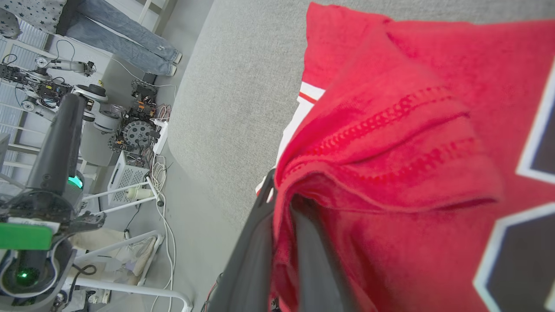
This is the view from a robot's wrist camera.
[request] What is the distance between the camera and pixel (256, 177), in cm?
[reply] ~21 cm
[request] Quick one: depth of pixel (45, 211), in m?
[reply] ~0.17 m
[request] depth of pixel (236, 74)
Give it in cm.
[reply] ~27 cm
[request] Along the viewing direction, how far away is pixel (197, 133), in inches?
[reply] ~13 in
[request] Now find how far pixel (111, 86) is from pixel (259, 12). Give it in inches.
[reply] ~83 in
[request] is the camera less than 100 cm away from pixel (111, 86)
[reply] no
